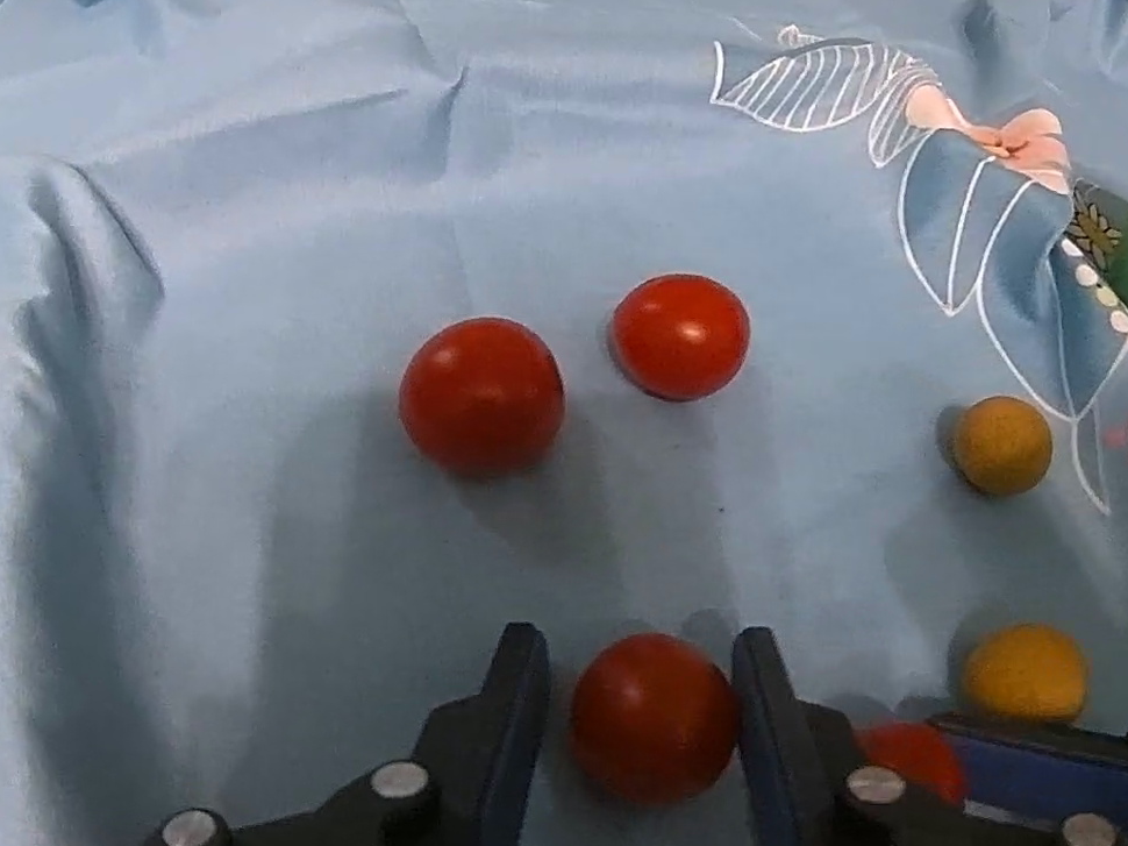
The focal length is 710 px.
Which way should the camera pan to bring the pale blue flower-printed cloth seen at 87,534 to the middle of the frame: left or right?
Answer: left
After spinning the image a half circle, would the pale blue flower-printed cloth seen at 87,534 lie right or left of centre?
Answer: right
